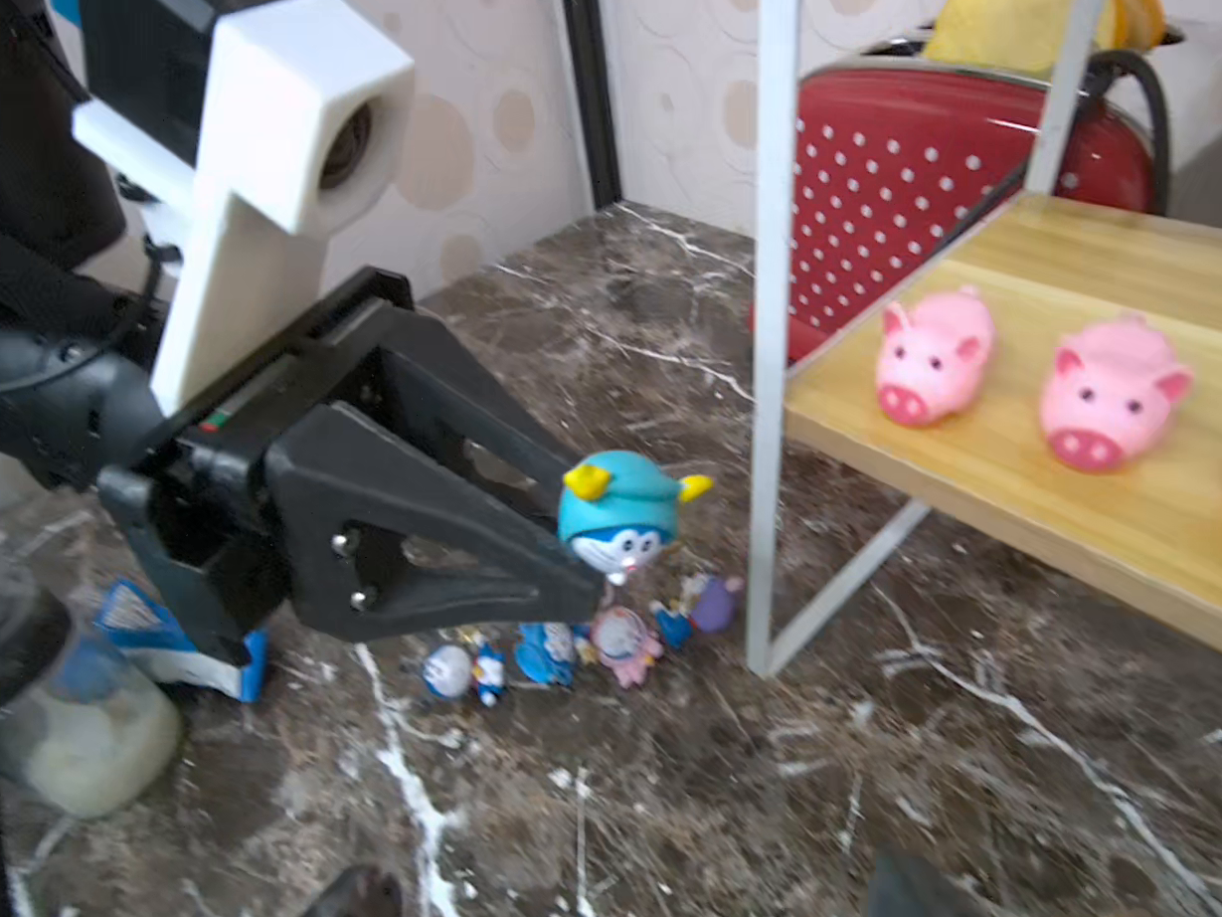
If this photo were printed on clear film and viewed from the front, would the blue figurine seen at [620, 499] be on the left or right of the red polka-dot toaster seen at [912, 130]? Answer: left
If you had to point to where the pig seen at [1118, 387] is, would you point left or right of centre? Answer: right
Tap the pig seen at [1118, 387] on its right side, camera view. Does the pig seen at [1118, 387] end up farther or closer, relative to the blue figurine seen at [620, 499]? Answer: closer
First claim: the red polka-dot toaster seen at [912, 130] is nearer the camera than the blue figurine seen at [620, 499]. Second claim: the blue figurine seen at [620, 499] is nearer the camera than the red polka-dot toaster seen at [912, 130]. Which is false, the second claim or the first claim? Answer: the first claim
